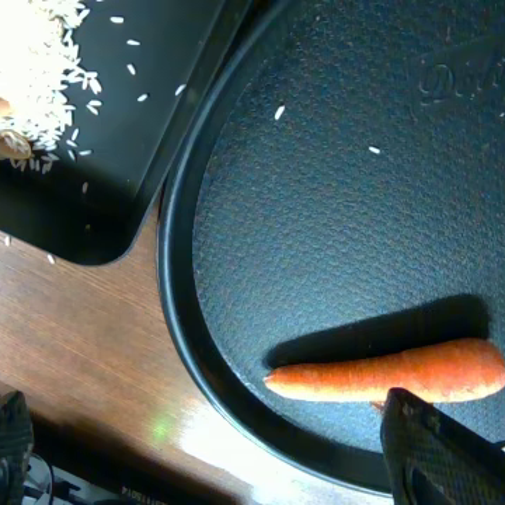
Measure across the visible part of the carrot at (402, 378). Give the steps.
True size ≈ 11.9 cm
Edge pixels: (284, 395), (503, 364)
Size in the image = √((503 − 284)² + (395 − 364)²) = 221 px
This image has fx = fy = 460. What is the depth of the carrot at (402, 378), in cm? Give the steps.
Distance from the camera = focal length × true size / size in the image = 460 × 11.9 / 221 = 24.8 cm
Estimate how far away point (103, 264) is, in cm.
20.8
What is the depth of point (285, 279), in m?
0.252
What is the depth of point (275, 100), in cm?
20.2
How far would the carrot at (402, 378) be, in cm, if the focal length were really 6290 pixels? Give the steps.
Distance from the camera = focal length × true size / size in the image = 6290 × 11.9 / 221 = 338.7 cm
